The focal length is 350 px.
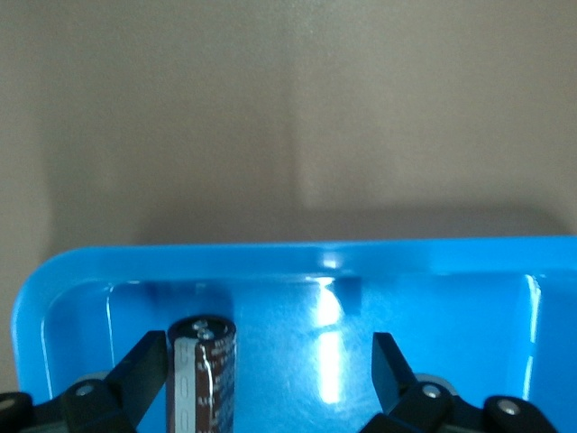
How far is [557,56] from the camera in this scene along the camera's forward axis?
0.157 metres

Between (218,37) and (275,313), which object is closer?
(218,37)

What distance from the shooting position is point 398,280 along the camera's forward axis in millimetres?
172

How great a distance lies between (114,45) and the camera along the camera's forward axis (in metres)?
0.149

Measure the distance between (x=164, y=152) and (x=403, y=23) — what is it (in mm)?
121

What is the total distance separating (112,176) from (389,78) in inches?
5.24

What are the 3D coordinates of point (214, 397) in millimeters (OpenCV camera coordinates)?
(-33, 76, 149)

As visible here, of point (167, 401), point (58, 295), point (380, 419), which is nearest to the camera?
point (380, 419)

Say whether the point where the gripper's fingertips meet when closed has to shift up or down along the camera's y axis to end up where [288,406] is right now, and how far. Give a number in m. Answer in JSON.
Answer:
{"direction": "down", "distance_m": 0.035}

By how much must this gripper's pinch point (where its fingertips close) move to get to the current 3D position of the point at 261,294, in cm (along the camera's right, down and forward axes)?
(-0.4, -2.6, 0.6)

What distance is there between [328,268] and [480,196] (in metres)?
0.088

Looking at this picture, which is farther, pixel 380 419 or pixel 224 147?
pixel 224 147

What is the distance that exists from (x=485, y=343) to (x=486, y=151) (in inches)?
3.86

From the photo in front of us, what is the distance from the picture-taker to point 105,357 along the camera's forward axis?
16.8 centimetres

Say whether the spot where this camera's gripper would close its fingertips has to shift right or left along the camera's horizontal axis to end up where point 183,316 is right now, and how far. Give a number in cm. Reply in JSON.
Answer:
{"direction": "left", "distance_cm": 4.2}

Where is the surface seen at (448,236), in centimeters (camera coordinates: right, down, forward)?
(7.7, 0.8, 17.0)

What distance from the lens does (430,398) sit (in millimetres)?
101

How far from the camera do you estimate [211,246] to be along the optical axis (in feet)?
0.433

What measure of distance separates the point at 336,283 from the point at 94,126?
13.3cm

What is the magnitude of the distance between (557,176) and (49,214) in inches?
9.48

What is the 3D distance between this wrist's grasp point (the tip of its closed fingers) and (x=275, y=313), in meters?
0.018

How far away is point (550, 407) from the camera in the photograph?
0.175 meters

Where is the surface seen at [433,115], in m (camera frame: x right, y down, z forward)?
(0.065, -0.048, 0.159)

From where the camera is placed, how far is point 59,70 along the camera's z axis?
15.0 cm

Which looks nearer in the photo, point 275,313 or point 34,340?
point 34,340

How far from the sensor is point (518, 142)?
16.3 centimetres

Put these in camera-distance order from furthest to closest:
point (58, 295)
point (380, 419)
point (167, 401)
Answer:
point (167, 401) > point (58, 295) > point (380, 419)
